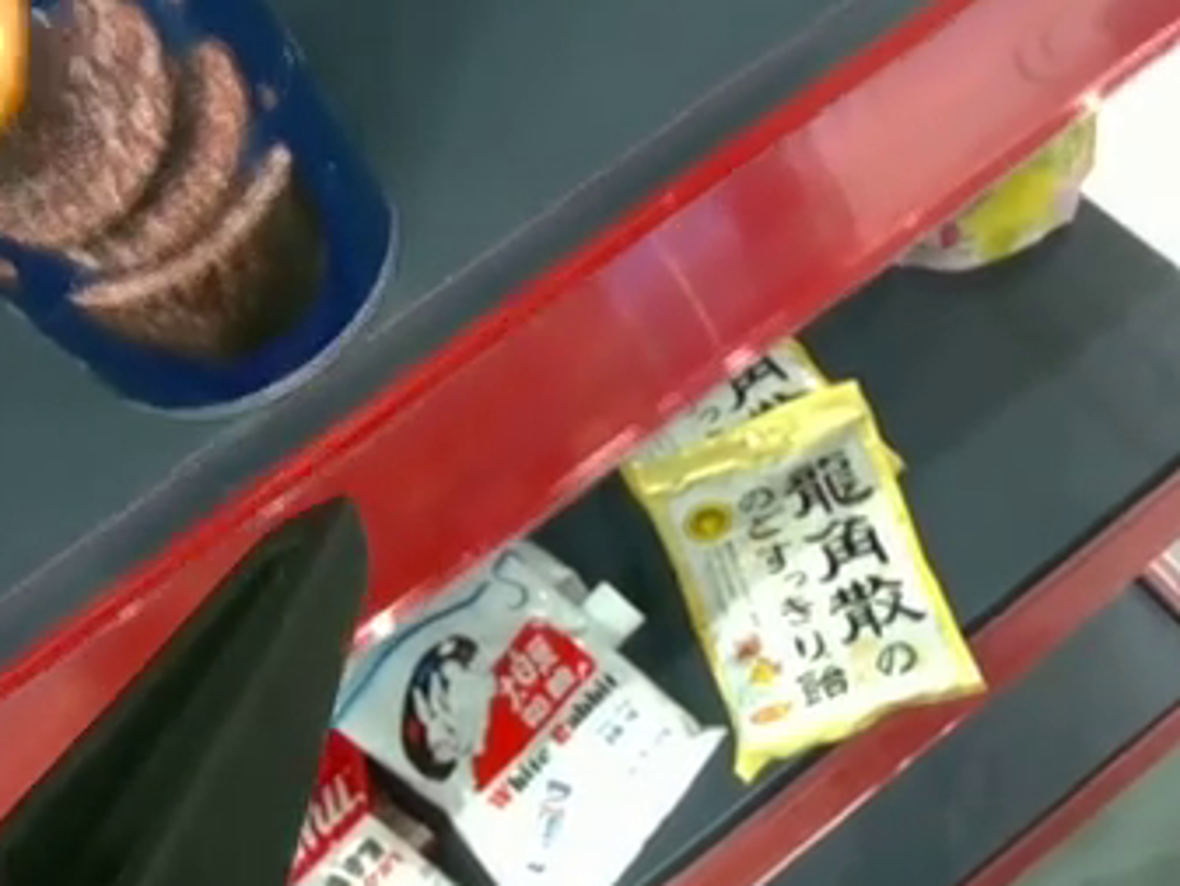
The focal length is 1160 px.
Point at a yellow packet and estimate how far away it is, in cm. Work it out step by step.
Position in the image: (775, 506)
Edge pixels: (694, 620), (915, 533)
Size in pixels = √((915 − 694)² + (620 − 533)²) = 238 px
True size ≈ 12.6 cm
Depth = focal length × true size / size in pixels = 1160 × 12.6 / 238 = 61.4 cm
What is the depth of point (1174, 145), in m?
1.252
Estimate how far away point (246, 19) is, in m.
0.169
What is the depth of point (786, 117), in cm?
21.8
